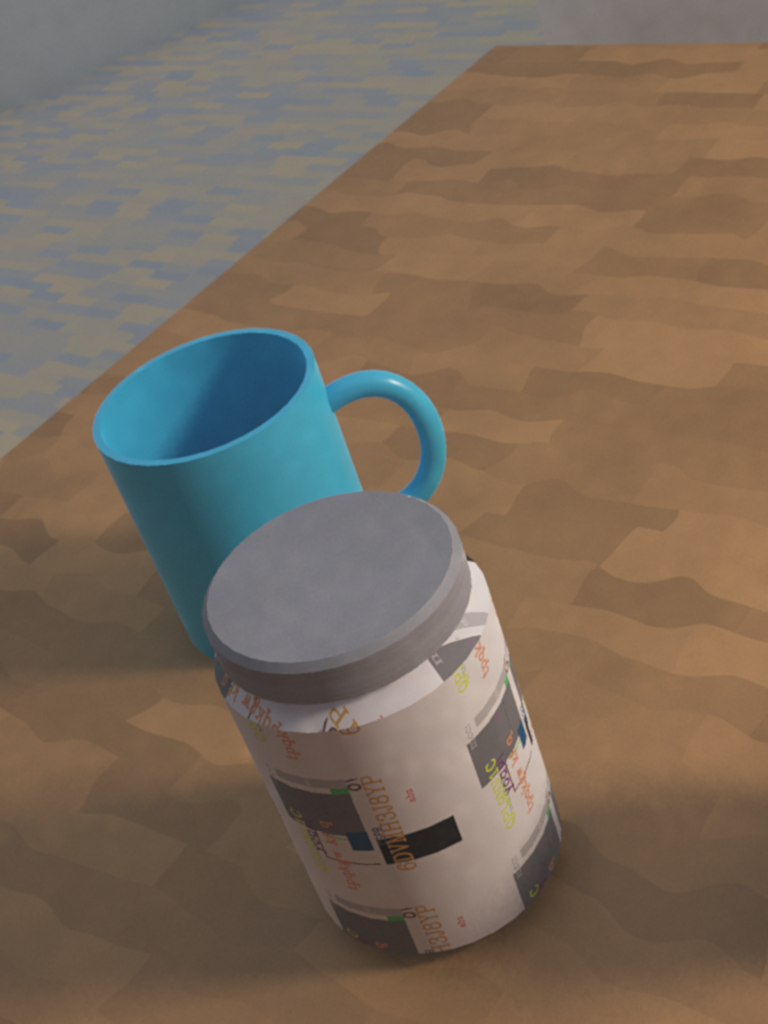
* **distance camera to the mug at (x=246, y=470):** 51.4 cm
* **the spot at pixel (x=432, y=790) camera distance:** 39.7 cm
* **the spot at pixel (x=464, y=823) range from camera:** 40.8 cm
